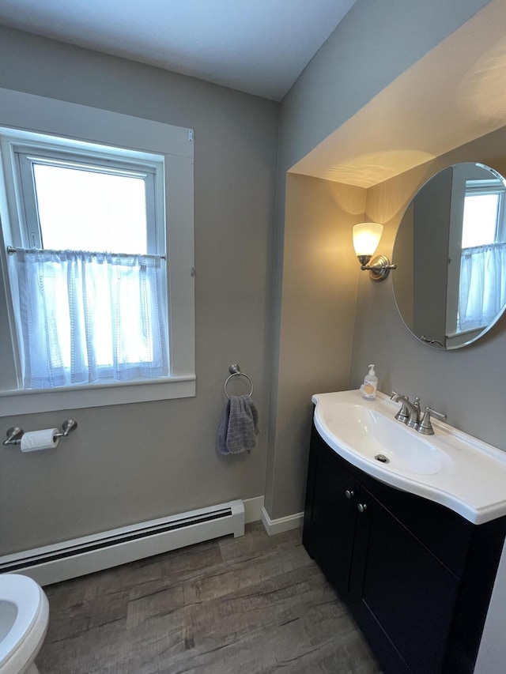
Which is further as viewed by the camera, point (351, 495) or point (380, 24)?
point (351, 495)

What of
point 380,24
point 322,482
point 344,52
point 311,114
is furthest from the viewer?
point 322,482

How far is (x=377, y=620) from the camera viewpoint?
3.41ft

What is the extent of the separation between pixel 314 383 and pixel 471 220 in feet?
3.33

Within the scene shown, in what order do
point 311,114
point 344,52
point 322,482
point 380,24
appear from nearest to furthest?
point 380,24, point 344,52, point 311,114, point 322,482

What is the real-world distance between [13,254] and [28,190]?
0.28 metres

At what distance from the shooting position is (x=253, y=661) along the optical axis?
1095mm

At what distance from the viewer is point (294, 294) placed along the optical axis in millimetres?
1445

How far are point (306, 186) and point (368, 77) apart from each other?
55 cm

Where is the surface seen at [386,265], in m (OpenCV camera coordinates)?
(0.65, -0.35, 1.35)

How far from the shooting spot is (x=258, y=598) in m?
1.32

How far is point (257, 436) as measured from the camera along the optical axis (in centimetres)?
161

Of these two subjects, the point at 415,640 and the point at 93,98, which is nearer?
the point at 415,640

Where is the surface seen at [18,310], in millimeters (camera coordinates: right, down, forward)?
(-989, -113, 1157)

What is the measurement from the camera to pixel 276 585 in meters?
1.38

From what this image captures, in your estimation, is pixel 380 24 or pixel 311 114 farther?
pixel 311 114

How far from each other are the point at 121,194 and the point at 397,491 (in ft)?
5.41

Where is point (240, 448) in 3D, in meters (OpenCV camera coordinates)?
(-0.07, 0.61, 1.50)

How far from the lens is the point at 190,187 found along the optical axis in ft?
4.22

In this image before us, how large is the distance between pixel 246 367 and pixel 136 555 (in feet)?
3.73

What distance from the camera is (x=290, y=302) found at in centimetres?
145

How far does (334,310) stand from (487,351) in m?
0.73

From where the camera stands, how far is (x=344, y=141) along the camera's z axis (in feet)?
3.44
